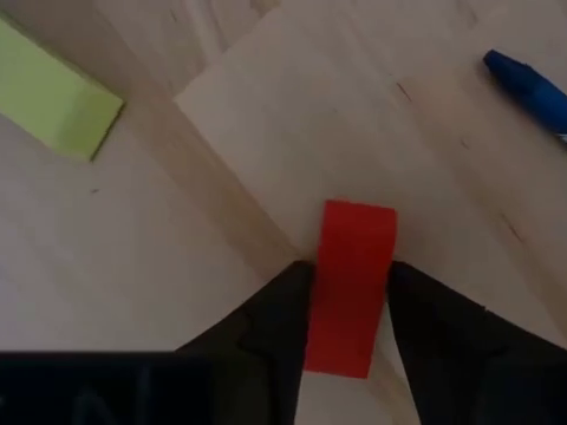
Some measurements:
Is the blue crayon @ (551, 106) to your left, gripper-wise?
No.

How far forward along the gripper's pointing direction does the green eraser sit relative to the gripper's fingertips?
Ignoring sideways offset, the green eraser is ahead of the fingertips along the gripper's axis by 0.5 centimeters.

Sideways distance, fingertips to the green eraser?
In the left-right direction, the green eraser is displaced from the claw by 8.0 centimeters left.

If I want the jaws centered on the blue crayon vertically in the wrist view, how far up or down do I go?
On the wrist cam picture, the blue crayon is away from where the fingers aim, vertically, by 4.9 centimeters up.

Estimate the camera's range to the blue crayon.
The blue crayon lies at roughly 8.9 centimeters from the camera.

